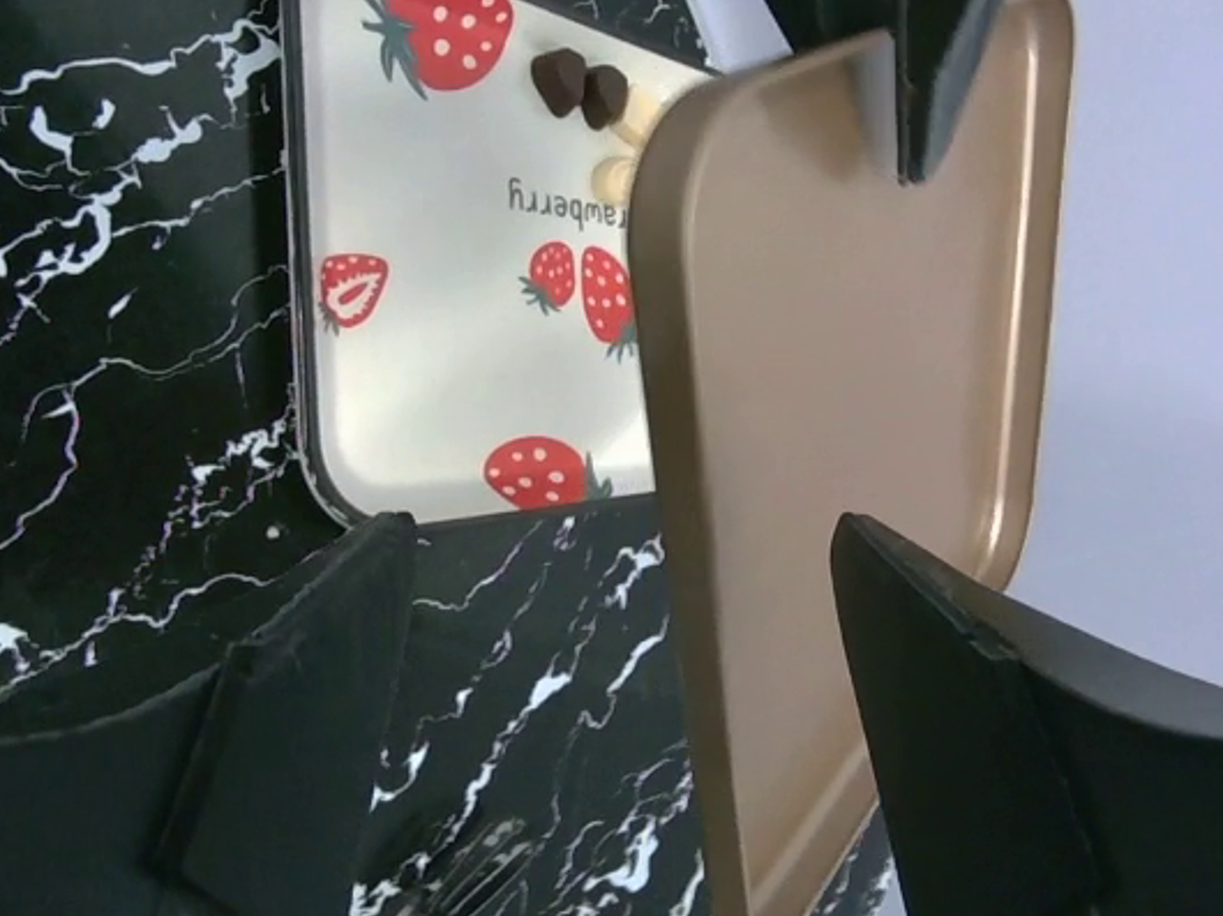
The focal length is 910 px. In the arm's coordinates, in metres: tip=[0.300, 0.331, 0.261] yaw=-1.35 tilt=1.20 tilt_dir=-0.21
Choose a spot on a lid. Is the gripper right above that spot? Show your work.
Lid: at (843, 321)
Going straight down, the gripper lands at: (117, 537)
Offset right in the picture ~ 0.056 m
Offset up in the picture ~ 0.043 m
Picture right, in the arm's axes = (cos(yaw), sin(yaw)) = (cos(-1.35), sin(-1.35)) = (0.219, -0.976)
Picture up, in the arm's axes = (-sin(yaw), cos(yaw)) = (0.976, 0.219)
Move = offset right * picture right + offset up * picture up = 0.056 * (0.219, -0.976) + 0.043 * (0.976, 0.219) = (0.054, -0.045) m
Target = tip + move = (0.300, 0.331) + (0.054, -0.045) = (0.354, 0.286) m
Distance to move = sqrt(0.054**2 + (-0.045)**2) = 0.070 m
Lined up (within 0.02 m)? 0.070 >= 0.02, so no
